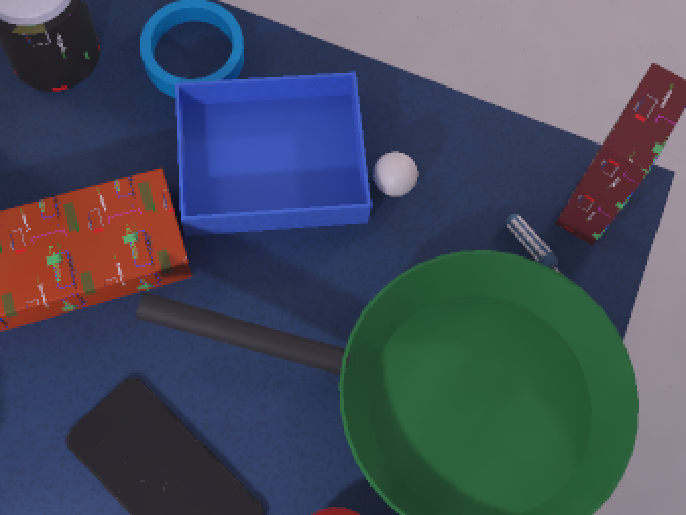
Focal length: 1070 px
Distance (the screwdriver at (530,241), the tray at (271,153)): 24.3 cm.
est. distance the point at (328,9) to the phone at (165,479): 106.8 cm.
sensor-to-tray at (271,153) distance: 96.2 cm.
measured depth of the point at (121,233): 89.1 cm.
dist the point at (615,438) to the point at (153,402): 37.4 cm.
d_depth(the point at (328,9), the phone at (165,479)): 88.5 cm.
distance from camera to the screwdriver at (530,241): 93.2 cm.
